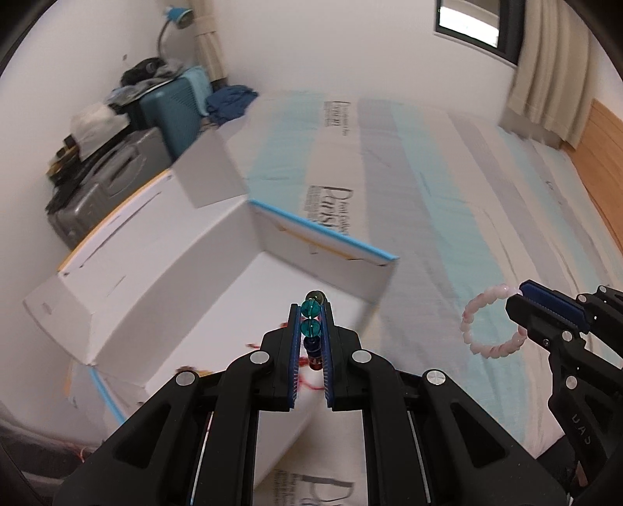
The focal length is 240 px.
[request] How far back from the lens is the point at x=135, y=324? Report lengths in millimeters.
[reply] It's about 237 mm away.
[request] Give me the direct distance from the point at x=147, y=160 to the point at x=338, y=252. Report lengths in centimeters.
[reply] I'd say 70.3 cm.
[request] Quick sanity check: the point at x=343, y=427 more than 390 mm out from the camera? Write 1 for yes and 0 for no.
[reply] 0
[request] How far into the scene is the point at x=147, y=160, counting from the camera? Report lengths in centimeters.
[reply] Roughly 60.3 cm.
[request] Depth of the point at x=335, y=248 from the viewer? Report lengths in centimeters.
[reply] Around 30.9 cm.
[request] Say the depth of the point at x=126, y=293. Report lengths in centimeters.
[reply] Depth: 36.3 cm.
